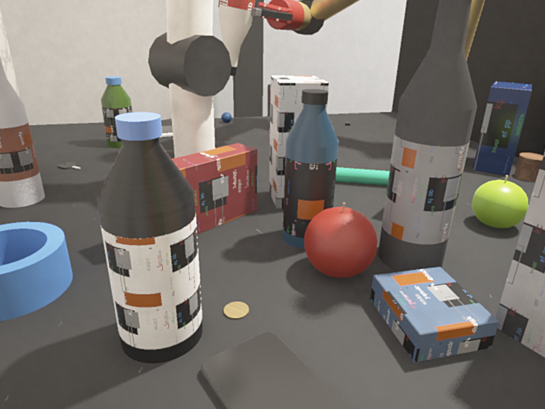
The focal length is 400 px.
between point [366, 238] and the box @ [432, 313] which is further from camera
point [366, 238]
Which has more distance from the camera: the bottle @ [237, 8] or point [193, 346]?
the bottle @ [237, 8]
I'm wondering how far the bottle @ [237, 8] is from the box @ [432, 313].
about 58.3 centimeters
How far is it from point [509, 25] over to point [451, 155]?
about 66.7 centimeters
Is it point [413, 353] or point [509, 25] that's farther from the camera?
point [509, 25]
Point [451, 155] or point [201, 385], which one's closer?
point [201, 385]
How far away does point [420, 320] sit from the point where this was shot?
about 33.8 centimeters
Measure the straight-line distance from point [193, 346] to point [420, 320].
about 19.3 centimeters
